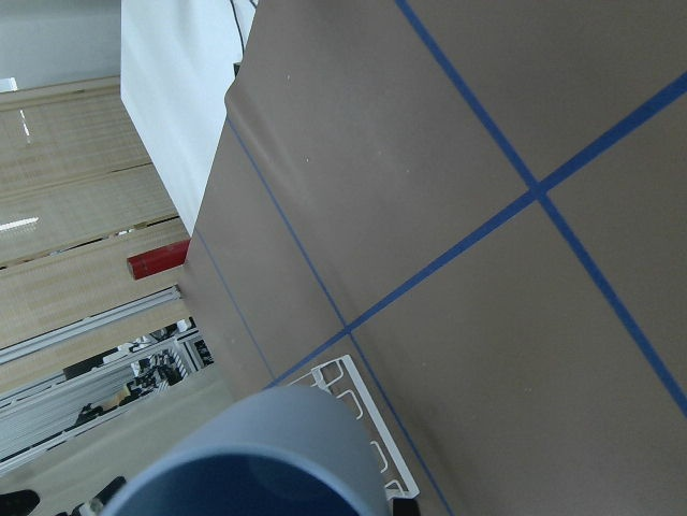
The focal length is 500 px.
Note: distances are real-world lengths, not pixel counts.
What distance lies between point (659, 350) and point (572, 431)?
0.130m

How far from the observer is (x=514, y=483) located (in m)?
0.538

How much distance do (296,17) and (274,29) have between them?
0.055 meters

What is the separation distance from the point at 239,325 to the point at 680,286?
0.925 meters

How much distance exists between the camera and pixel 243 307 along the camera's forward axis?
1066 mm

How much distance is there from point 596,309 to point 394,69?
11.60 inches

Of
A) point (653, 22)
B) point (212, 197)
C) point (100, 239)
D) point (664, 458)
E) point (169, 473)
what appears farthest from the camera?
point (100, 239)

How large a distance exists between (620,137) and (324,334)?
54.7cm

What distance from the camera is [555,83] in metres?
0.371

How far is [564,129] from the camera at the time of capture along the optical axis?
37.6 centimetres

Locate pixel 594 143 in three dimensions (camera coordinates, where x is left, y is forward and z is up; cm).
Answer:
(-18.1, 35.8, 8.2)

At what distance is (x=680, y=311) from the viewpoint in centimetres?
34.2

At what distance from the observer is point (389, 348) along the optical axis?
2.135 ft

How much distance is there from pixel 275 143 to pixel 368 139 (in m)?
0.219

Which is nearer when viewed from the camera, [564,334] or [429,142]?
[564,334]

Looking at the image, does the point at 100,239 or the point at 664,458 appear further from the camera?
the point at 100,239

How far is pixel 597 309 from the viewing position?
0.394 metres

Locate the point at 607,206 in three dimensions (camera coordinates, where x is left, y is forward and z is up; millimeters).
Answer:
(-193, 362, 36)

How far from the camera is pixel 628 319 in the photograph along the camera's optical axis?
14.80 inches

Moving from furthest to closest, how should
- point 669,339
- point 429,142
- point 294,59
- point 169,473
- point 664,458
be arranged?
point 294,59 > point 429,142 > point 664,458 > point 669,339 > point 169,473

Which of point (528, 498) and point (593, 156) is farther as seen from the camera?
point (528, 498)

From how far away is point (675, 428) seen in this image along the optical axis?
0.372 meters

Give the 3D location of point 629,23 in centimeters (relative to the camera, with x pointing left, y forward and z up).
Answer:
(-18.2, 31.4, 14.9)
